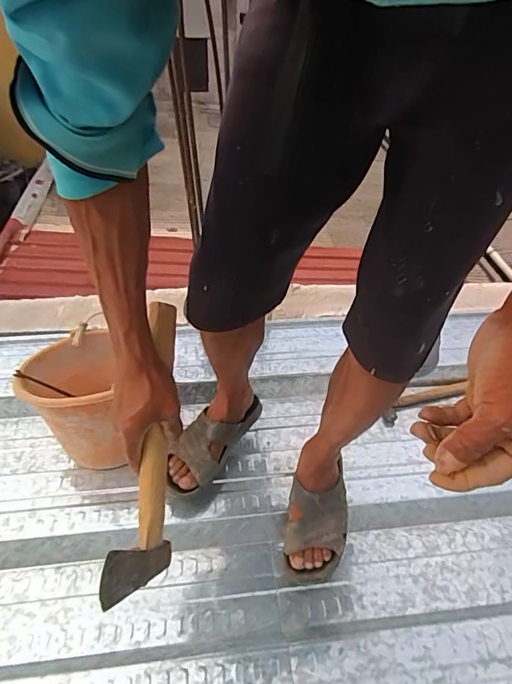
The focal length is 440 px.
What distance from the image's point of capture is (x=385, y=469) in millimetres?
877

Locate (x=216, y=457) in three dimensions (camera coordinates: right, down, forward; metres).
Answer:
(-0.074, 0.215, 0.812)

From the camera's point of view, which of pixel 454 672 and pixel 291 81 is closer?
pixel 291 81

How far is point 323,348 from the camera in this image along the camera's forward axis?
1111 mm

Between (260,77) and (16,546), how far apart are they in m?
0.833

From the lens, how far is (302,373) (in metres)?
1.053

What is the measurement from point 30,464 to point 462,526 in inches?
35.04

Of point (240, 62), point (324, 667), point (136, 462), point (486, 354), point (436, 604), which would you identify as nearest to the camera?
point (486, 354)

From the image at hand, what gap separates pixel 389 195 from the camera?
47.9 cm

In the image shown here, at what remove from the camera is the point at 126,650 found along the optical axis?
2.254 ft

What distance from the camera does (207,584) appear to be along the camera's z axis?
0.761 meters

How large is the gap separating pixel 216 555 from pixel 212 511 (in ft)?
0.256

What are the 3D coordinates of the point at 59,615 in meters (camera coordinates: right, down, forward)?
(-0.331, 0.460, 0.730)

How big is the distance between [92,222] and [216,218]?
126 millimetres

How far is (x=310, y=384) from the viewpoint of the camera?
103.9cm

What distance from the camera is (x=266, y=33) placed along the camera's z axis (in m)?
0.409

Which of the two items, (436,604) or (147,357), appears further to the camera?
(436,604)

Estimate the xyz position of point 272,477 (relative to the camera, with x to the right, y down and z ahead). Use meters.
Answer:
(0.034, 0.269, 0.867)

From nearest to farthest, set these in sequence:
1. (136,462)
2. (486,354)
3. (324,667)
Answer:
1. (486,354)
2. (136,462)
3. (324,667)

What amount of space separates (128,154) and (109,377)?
25.61 inches

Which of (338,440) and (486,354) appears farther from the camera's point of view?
(338,440)

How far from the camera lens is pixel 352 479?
860 mm

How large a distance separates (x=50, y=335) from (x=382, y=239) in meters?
1.018
